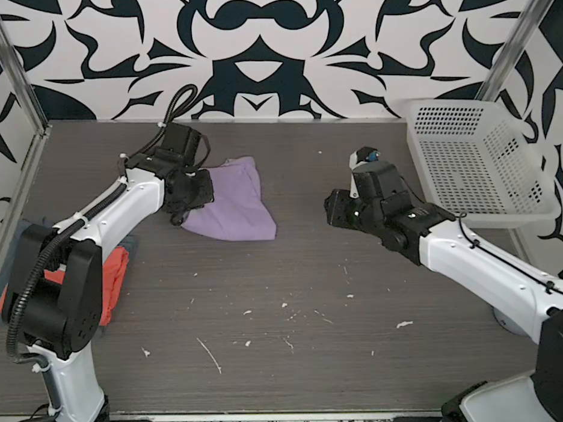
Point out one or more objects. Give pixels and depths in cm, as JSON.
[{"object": "white plastic basket", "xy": [476, 166], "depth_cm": 113.9}]
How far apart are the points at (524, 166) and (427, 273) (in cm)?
61.5
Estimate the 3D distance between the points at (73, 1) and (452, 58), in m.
0.912
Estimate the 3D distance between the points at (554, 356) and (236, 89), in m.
0.905
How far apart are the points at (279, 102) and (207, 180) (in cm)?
47.1
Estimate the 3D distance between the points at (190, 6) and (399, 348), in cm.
83.5
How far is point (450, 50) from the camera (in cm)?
111.7
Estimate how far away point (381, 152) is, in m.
1.173
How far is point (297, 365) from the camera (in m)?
0.836
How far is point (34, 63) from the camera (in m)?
1.145
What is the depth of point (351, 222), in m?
0.776
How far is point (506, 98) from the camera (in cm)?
113.4
